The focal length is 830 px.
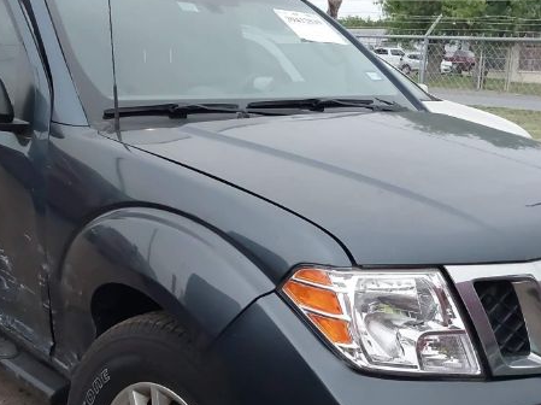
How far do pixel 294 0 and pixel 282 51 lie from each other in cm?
61

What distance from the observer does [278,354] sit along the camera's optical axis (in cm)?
187

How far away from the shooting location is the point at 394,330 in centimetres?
191

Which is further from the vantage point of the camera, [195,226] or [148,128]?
[148,128]

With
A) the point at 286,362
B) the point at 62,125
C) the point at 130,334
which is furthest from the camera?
the point at 62,125

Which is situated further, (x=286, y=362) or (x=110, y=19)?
(x=110, y=19)

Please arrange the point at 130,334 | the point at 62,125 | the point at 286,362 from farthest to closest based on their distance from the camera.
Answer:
the point at 62,125, the point at 130,334, the point at 286,362

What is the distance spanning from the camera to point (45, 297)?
278cm

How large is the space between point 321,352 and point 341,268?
20 centimetres

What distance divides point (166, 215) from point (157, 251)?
0.11m

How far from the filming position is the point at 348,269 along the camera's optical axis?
75.3 inches

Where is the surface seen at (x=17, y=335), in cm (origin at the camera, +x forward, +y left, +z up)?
(302, 95, -50)

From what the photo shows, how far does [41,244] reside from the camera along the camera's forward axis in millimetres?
2733

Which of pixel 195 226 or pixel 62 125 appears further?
pixel 62 125

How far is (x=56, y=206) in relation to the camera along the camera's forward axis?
104 inches

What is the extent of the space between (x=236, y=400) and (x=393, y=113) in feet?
5.51

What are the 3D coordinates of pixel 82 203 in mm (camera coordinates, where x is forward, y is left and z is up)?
(2542, 585, -2)

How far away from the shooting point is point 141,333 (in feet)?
7.27

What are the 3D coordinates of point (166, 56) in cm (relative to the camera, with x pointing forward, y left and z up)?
(310, 39, 55)

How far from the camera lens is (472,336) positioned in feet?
6.27

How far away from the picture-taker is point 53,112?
2731mm

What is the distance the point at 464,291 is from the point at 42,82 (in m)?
1.63

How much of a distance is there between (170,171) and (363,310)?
732 mm
